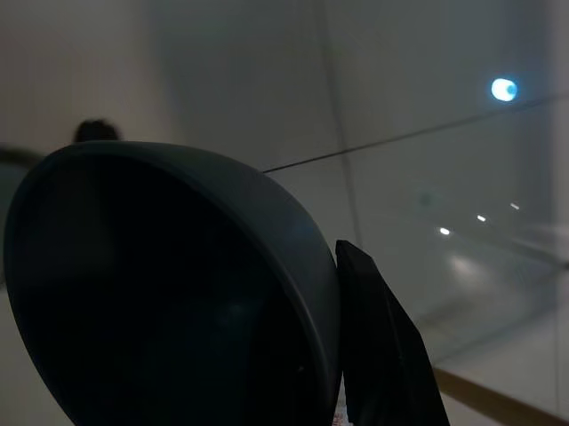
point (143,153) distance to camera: 0.072 m
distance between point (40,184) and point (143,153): 0.040 m
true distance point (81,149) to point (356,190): 0.751 m
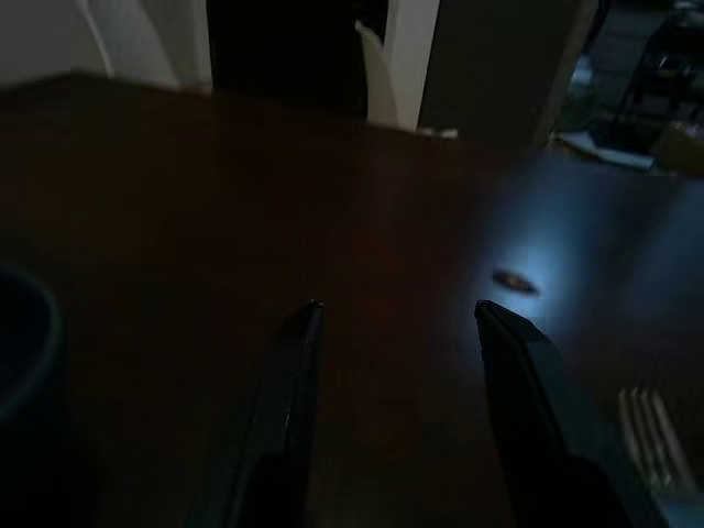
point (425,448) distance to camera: 0.157 m
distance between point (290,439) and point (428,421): 0.109 m
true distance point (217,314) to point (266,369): 0.134 m
